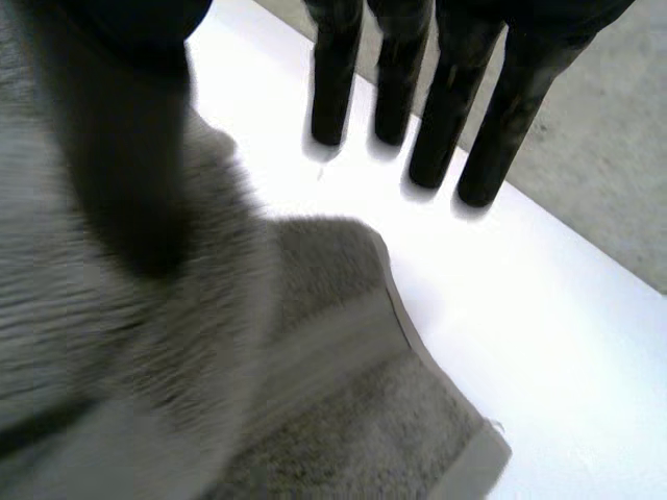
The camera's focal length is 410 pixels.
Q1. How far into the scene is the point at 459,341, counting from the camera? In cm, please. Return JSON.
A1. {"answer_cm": 32.0}

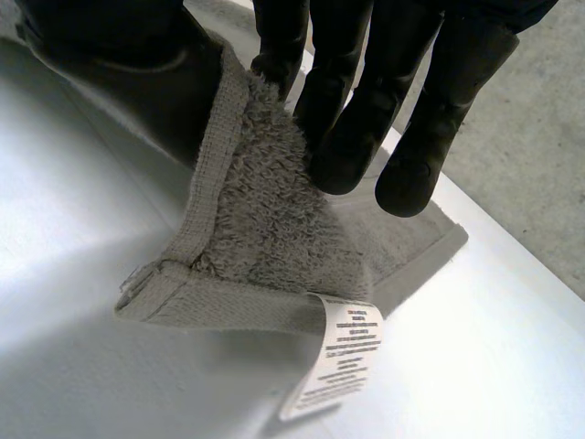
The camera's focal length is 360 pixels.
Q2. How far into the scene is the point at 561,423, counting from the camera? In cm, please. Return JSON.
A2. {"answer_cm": 29.7}

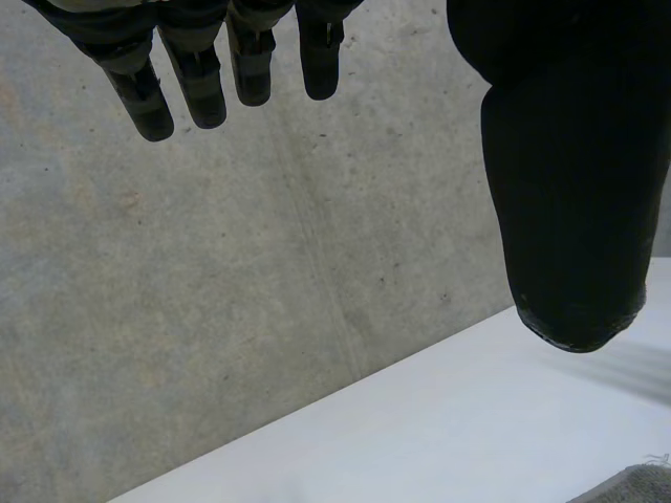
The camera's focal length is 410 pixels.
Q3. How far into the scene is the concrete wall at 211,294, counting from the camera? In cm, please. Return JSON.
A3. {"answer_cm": 64.6}

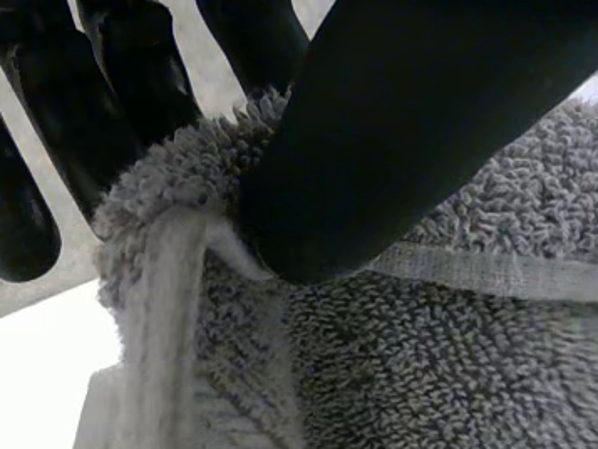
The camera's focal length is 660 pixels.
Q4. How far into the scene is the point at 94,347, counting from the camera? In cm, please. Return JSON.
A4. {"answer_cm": 49.9}

